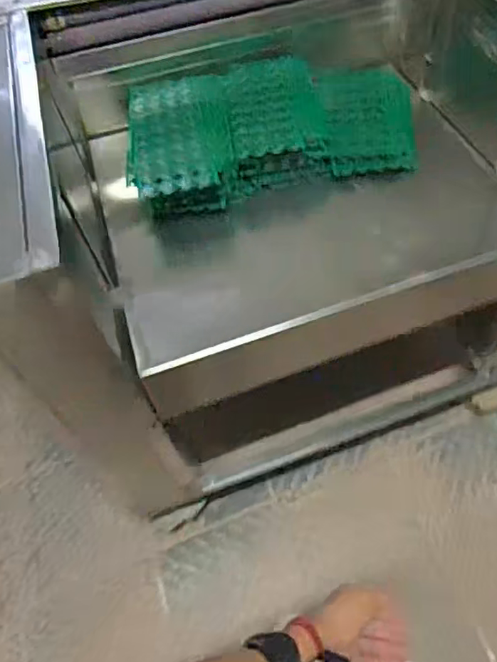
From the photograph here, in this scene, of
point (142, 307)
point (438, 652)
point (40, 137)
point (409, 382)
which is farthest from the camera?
point (409, 382)

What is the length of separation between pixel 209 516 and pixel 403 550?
1.508 ft

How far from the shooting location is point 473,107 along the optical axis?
951mm

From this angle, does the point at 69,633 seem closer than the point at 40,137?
No

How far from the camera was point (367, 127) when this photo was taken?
95.1cm

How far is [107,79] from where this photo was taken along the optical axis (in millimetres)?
1093

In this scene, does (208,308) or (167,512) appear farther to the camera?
(167,512)

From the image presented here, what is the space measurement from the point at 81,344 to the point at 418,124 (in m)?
0.73

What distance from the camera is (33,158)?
66.0 cm

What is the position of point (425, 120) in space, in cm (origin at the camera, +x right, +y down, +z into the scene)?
(35.0, -41.8, 101.7)

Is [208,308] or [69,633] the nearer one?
[208,308]

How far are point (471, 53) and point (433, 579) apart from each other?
3.648ft

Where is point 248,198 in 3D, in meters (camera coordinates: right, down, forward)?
(0.001, -0.233, 0.938)

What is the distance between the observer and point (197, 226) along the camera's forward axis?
37.86 inches

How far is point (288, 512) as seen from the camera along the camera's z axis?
132.9cm

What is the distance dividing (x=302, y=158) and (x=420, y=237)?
0.27 metres

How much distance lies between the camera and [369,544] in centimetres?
129.9

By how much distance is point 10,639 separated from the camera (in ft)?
4.17

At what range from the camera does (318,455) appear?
4.614 ft

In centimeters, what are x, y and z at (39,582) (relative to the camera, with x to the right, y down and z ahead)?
(-46.8, 56.4, 132.2)

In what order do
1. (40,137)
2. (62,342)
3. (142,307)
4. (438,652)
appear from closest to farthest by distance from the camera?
(40,137) < (62,342) < (142,307) < (438,652)

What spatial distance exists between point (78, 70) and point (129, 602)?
1115mm

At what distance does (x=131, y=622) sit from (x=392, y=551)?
1.953ft
